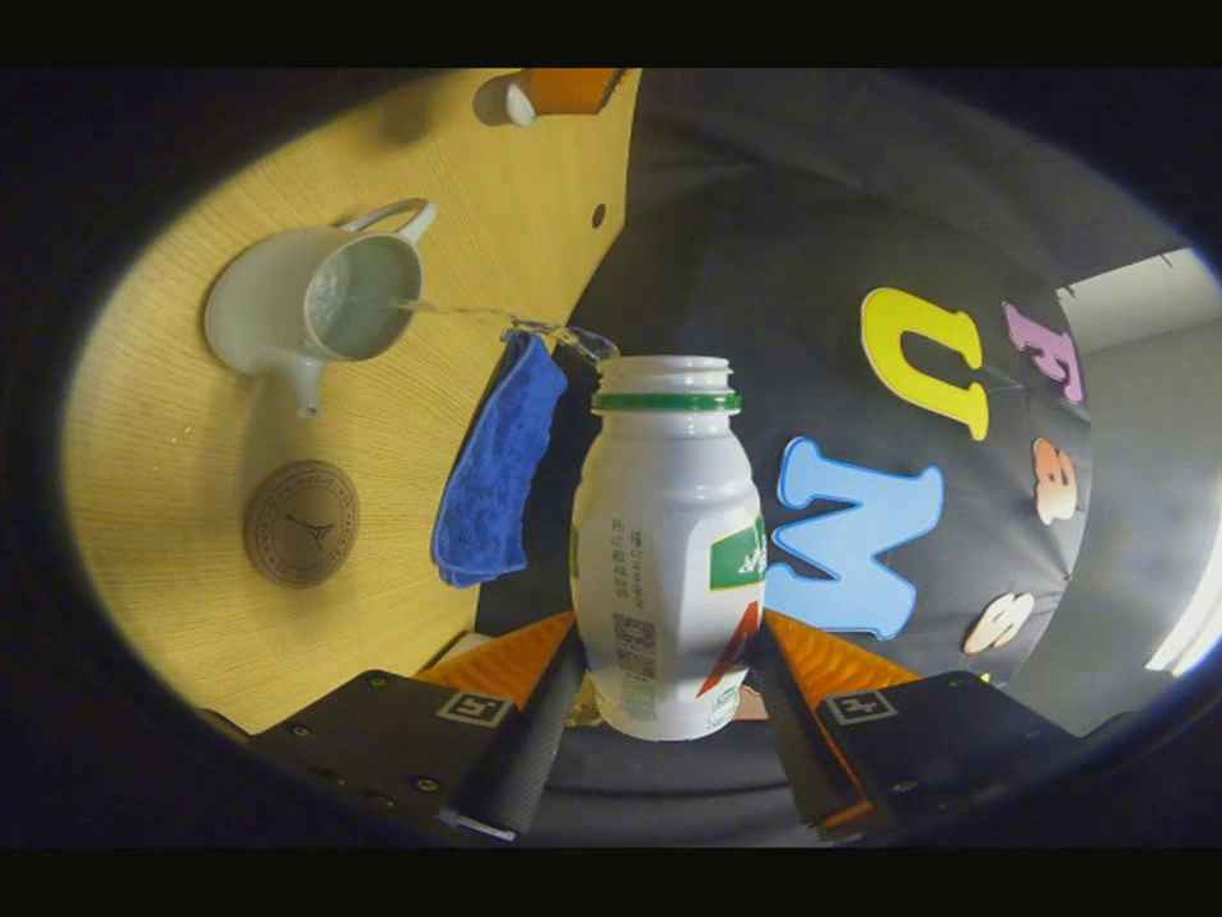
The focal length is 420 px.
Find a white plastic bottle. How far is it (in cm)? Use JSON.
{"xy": [666, 564], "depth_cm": 10.1}
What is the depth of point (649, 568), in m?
0.10
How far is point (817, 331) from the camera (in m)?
0.53
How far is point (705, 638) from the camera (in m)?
0.11
